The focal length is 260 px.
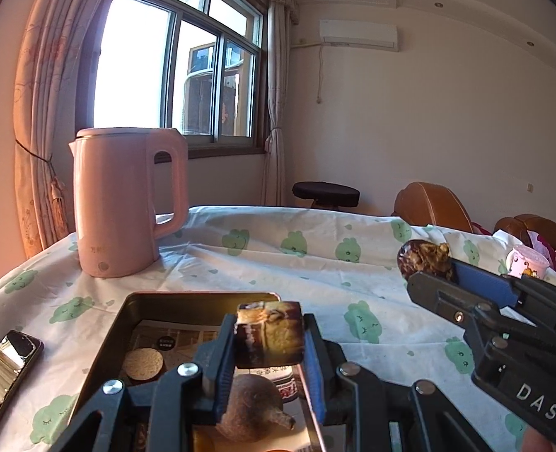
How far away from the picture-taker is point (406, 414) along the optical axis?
5.5 cm

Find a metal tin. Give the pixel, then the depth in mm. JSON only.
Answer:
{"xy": [194, 299], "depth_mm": 224}

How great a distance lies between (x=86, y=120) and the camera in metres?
0.767

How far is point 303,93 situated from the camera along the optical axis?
7.849ft

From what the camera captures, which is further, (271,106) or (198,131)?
(271,106)

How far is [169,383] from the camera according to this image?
0.204 ft

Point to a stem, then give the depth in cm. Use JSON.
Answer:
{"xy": [282, 420], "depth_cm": 11.0}

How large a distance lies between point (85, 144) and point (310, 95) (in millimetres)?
2528

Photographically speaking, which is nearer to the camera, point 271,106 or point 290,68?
point 271,106

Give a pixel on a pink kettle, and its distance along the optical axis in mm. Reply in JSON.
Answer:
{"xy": [127, 202], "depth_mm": 308}

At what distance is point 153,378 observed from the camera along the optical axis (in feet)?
0.455

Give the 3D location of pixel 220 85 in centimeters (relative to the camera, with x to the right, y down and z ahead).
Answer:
(-41.2, -105.7, 164.6)

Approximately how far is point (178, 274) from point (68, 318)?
167 millimetres

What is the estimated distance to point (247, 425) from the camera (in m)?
0.109

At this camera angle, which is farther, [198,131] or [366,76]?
[366,76]

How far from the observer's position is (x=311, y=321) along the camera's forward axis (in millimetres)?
105

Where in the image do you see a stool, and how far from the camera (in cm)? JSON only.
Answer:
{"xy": [326, 194], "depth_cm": 204.0}

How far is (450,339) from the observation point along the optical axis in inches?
8.94

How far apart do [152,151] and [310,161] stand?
236.6 cm

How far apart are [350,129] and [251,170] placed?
107.2 centimetres

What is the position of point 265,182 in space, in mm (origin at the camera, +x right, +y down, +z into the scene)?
(-117, -424, 2441)
